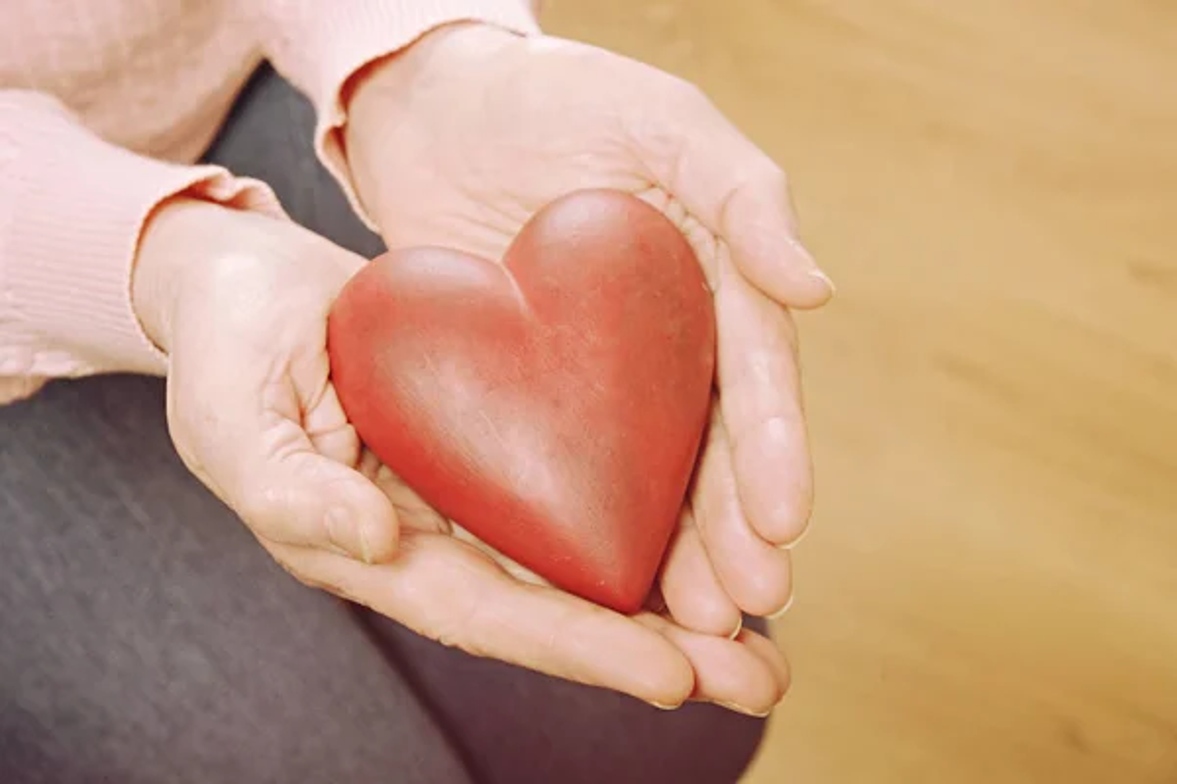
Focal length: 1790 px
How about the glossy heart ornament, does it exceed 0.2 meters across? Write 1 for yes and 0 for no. 0
